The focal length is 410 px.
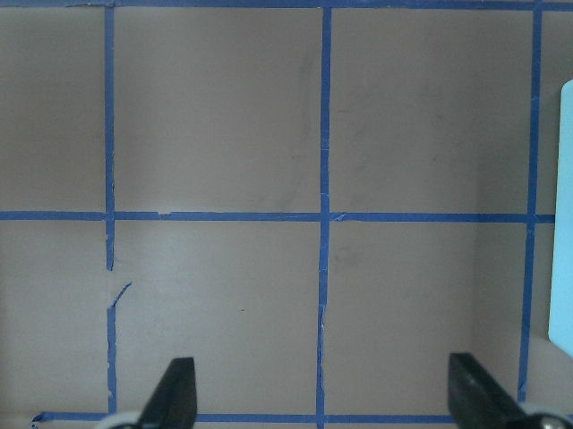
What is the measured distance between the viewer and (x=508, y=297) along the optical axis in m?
0.482

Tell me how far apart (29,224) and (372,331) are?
1.365ft

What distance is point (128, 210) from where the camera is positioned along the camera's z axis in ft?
1.559

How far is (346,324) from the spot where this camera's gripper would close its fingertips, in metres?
0.336

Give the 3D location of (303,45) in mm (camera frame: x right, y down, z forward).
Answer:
(12, -187, 464)

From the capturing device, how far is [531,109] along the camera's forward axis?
0.469 meters

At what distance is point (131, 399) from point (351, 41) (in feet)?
1.599

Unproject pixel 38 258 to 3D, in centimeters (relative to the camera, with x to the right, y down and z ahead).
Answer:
(-29.3, 5.5, 47.8)

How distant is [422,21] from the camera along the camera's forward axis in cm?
46.3

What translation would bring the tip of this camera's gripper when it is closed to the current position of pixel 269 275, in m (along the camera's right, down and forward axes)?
(-0.036, 0.014, 0.321)

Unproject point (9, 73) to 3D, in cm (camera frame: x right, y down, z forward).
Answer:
(-32.0, -15.7, 46.5)

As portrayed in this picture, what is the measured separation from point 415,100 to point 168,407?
43.4 centimetres

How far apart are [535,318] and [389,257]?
0.615ft

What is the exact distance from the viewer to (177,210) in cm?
47.5

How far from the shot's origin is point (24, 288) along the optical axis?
48.0cm

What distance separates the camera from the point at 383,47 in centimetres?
46.5

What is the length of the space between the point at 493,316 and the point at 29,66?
60.6 cm

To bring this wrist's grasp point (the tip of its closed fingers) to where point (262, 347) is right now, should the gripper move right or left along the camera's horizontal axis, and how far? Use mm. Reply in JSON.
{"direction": "left", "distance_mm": 45}

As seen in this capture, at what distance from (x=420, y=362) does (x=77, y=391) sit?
40.7 centimetres

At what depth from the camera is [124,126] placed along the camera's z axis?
0.469 metres

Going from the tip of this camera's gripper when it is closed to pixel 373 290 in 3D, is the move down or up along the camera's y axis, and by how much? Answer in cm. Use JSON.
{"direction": "down", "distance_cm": 3.2}

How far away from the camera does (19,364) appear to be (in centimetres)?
48.6
